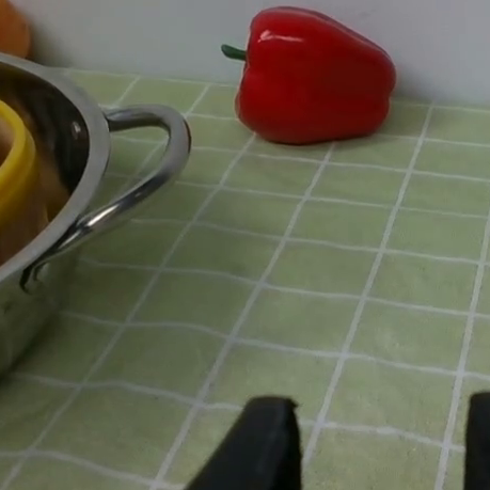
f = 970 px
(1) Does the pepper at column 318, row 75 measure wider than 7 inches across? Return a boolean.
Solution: False
